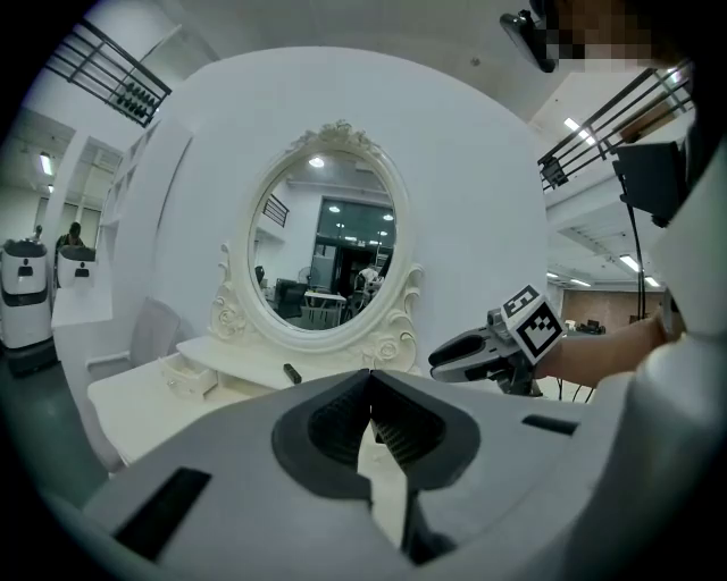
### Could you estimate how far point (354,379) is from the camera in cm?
9.1 centimetres

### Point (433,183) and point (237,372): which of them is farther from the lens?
point (433,183)

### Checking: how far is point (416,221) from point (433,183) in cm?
15.3 centimetres

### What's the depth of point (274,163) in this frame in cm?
43.7 centimetres

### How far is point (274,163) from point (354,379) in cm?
63.3 centimetres

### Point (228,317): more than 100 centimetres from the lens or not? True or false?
false

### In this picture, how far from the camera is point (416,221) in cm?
48.5 centimetres

